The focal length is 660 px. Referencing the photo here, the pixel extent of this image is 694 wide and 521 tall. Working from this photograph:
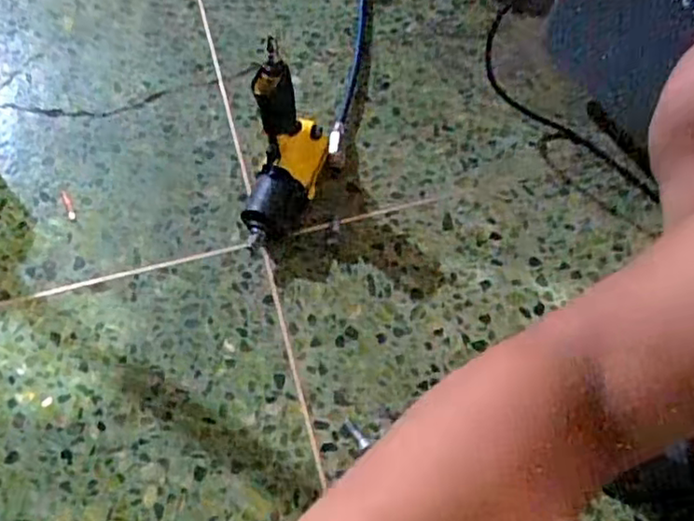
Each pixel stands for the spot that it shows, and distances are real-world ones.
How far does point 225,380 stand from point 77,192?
31.0 centimetres

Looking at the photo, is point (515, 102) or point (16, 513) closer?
point (16, 513)

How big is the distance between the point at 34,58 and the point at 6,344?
423 mm

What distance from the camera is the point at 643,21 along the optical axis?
852mm

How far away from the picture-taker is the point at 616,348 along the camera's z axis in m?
0.349

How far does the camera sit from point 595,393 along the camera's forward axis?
0.353 m

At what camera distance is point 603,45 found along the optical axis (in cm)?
86.6

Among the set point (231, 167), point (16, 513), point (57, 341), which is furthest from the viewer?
point (231, 167)

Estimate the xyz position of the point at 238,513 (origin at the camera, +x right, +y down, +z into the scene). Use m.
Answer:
(-0.113, 0.255, 0.670)

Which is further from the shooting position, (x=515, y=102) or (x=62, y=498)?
(x=515, y=102)

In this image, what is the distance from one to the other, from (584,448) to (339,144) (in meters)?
0.561

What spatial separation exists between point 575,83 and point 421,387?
459 mm

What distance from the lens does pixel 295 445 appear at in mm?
700

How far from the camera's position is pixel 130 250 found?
2.545ft

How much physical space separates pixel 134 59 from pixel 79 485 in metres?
0.562

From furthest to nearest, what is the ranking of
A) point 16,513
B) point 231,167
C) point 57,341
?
point 231,167
point 57,341
point 16,513

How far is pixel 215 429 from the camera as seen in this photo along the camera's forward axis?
703 mm

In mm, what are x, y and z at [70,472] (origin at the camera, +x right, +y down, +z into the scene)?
(-293, 224, 673)

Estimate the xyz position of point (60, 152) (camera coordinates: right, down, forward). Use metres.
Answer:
(-0.382, -0.143, 0.827)

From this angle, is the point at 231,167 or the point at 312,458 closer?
the point at 312,458

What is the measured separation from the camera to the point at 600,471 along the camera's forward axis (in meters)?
0.356

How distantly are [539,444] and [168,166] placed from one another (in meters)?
0.616

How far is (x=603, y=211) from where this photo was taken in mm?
843
